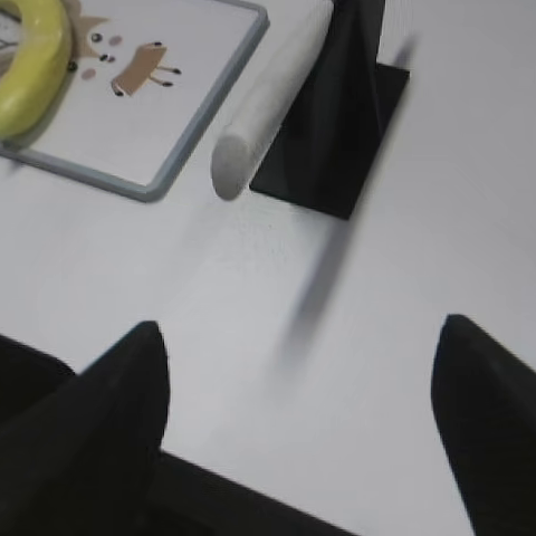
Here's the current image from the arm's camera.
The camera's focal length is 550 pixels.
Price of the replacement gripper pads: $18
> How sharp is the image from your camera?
Somewhat soft and blurry.
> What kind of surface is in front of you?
It is a plain, light-coloured flat surface, like a white tabletop.
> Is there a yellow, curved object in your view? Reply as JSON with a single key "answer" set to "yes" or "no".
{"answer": "yes"}
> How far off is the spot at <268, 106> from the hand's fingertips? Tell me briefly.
Close to 15.7 cm.
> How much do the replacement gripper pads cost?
The replacement gripper pads cost $18.
